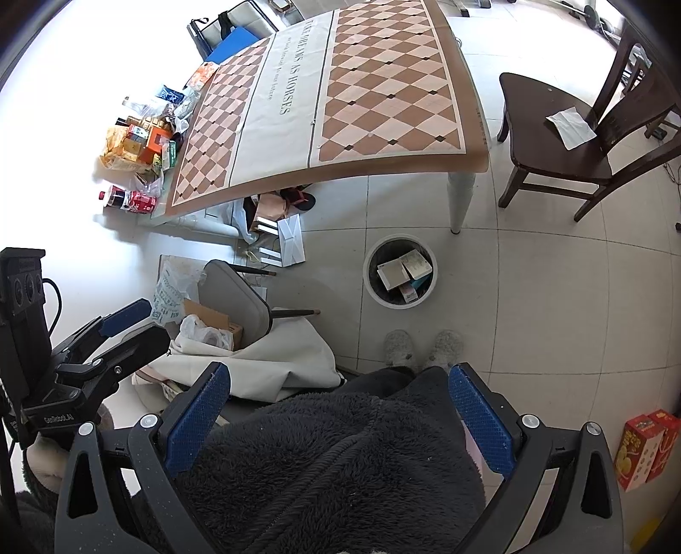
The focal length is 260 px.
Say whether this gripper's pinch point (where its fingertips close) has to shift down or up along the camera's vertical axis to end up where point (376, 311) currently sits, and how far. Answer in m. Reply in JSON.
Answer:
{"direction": "down", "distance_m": 0.065}

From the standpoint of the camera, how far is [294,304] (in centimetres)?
136.2

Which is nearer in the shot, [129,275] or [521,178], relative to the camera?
[521,178]

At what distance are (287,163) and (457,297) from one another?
87.4 cm

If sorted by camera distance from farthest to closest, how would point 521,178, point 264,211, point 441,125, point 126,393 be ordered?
point 264,211 > point 126,393 > point 521,178 > point 441,125

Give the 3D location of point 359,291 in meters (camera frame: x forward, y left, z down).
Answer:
(1.226, -0.103, 0.009)

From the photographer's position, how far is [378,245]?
0.937m

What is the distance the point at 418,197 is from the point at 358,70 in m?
0.738

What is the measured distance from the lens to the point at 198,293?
100.9 cm

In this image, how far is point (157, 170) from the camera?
2.420ft

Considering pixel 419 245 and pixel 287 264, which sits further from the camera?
pixel 287 264

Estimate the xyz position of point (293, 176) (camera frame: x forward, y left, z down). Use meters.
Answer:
(0.528, 0.095, -0.244)

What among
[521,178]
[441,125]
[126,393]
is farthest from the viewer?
[126,393]

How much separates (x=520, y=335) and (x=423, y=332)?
451mm

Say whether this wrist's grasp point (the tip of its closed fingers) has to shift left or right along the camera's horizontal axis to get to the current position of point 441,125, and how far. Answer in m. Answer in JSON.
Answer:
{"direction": "right", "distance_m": 0.193}

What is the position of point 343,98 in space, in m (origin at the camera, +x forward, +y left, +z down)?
(0.478, -0.013, -0.427)

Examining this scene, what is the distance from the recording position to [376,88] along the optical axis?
447 millimetres

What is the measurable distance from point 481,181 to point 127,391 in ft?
6.073

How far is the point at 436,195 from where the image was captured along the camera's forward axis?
1090 millimetres

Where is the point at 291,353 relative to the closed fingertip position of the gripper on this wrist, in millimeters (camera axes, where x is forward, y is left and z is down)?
(822, 173, 203)

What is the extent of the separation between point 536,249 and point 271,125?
111.4cm

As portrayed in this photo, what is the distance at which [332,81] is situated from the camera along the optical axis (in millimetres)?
493

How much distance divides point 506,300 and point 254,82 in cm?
125.1

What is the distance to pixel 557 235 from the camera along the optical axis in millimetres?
850

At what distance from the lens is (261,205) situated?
4.150 ft

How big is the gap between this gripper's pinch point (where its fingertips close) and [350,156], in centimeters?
44.8

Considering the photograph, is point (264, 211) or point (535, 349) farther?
point (264, 211)
